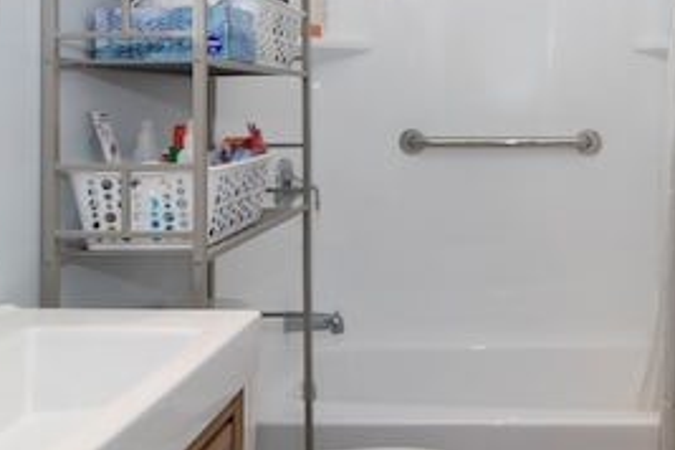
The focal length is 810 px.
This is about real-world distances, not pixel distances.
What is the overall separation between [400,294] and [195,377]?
1.98 meters

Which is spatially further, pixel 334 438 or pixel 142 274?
pixel 334 438

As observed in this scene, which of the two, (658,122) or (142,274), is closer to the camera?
(142,274)

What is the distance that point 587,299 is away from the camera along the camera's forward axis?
276cm

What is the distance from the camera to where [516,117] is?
2722 mm

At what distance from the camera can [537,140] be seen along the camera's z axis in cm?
266

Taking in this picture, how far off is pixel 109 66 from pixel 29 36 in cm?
12

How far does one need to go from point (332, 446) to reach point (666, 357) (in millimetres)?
882

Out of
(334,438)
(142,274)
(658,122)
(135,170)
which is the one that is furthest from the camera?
(658,122)

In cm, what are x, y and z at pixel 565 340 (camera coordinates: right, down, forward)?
(79, 39, 278)

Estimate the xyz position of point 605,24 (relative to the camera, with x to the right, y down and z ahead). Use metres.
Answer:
(0.92, -0.69, 2.63)

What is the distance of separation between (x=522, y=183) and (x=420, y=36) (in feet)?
2.03

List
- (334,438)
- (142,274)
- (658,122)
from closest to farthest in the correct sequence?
(142,274), (334,438), (658,122)

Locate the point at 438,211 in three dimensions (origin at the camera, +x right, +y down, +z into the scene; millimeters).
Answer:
(357, -53, 2809)

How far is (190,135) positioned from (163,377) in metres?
0.57

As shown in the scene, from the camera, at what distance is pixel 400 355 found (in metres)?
2.82

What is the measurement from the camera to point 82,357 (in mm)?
1107

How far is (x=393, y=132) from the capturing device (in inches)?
110

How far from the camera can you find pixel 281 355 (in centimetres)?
266

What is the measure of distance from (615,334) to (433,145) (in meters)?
0.90

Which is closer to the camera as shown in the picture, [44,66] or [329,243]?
[44,66]

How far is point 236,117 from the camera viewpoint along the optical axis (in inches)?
102

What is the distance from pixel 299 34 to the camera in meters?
1.97
